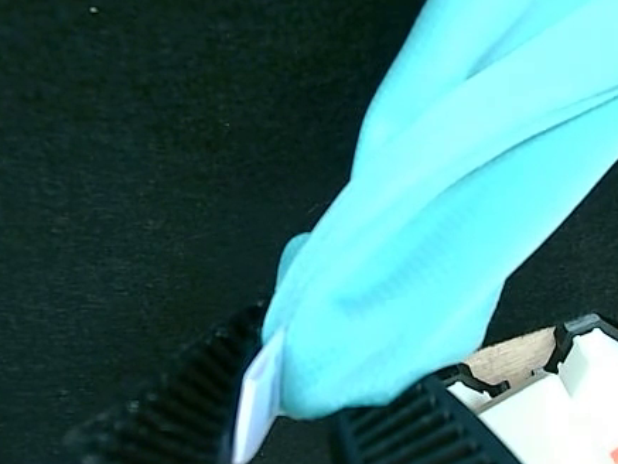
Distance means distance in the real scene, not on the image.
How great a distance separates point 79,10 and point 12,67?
0.022 metres

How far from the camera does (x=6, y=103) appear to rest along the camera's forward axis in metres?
0.162

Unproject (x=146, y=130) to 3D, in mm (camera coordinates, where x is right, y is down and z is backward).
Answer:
(-42, -26, -168)

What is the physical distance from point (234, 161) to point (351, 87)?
0.038 meters

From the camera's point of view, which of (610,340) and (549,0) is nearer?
(549,0)

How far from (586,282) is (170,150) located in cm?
14.0

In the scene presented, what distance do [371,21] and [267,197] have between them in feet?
0.183

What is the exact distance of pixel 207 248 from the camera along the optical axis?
0.624 feet

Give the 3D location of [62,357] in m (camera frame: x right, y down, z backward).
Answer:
(-0.077, 0.039, -0.210)

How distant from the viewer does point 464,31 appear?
122mm

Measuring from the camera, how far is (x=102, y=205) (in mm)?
180

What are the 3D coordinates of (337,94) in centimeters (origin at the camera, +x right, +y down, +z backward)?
(0.7, -3.6, -16.5)

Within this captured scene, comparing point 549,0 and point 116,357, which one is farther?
point 116,357

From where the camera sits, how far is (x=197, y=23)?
0.153 metres

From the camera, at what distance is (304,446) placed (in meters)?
0.268

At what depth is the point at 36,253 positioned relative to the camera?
0.187 metres

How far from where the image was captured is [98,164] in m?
0.172

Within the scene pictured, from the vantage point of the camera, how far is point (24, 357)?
8.22 inches

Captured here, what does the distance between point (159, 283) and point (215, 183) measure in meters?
0.039

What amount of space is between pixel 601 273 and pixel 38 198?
0.172 meters
